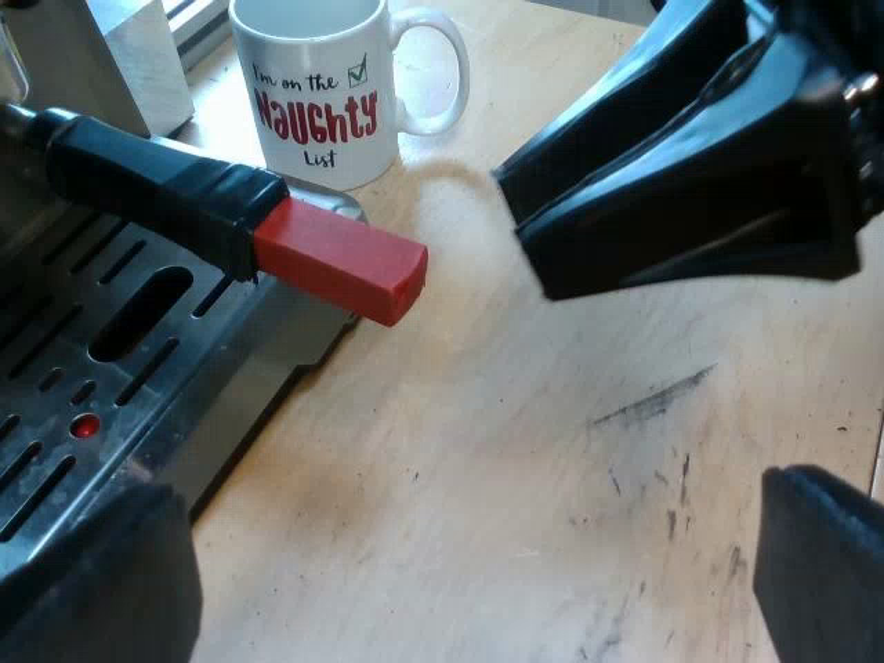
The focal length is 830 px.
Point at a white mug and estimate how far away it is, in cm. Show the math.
Location: (318, 90)
Edges: (249, 95), (467, 95)
Size in pixels = 467 - 249 = 218 px
Physical size ≈ 12.2 cm
Distance = focal length · physical size / size in pixels = 830 · 12.2 / 218 = 46.4 cm
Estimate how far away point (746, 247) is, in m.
0.20
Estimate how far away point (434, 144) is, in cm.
51.1
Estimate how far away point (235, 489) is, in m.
0.36
